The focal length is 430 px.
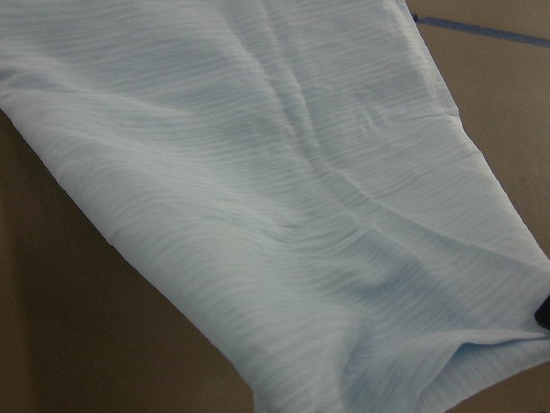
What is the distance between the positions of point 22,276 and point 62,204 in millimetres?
51

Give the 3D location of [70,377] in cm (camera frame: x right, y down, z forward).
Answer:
(-12.7, 10.7, 26.4)

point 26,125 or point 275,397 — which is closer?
point 275,397

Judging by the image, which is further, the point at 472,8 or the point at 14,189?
the point at 472,8

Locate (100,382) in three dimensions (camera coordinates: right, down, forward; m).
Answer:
(-0.111, 0.112, 0.269)

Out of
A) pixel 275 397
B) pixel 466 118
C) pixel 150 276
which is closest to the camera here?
pixel 275 397

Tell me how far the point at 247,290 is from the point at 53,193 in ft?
0.500

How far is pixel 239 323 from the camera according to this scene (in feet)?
0.690

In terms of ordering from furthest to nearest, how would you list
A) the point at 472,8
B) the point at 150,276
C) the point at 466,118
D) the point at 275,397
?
the point at 472,8, the point at 466,118, the point at 150,276, the point at 275,397

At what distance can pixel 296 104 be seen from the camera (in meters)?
0.323

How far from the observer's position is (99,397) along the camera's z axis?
0.267 m

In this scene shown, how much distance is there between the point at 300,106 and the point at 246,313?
0.572 feet

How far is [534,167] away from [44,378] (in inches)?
18.55

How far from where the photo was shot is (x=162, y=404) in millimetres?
278

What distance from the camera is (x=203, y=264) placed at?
219mm

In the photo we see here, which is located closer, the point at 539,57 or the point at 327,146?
the point at 327,146

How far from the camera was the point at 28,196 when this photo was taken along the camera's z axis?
0.902 ft

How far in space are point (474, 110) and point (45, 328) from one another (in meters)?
0.415

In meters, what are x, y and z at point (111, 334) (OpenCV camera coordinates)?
(-0.107, 0.083, 0.276)

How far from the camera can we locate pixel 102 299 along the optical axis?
27.8 cm

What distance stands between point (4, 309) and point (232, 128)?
186 mm

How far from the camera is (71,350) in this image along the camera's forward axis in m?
0.267

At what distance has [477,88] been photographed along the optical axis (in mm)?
432
